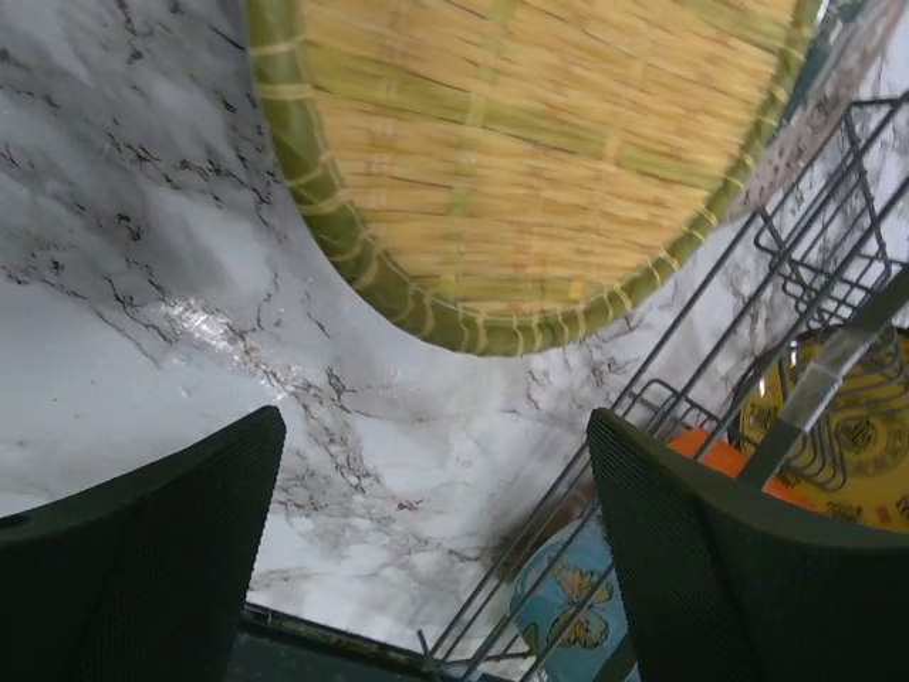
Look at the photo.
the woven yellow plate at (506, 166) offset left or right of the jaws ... 2 cm right
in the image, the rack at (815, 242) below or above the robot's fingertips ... above
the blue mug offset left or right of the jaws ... 7 cm right
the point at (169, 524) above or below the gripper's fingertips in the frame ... below
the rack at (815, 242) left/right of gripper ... right
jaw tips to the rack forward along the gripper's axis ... 20 cm
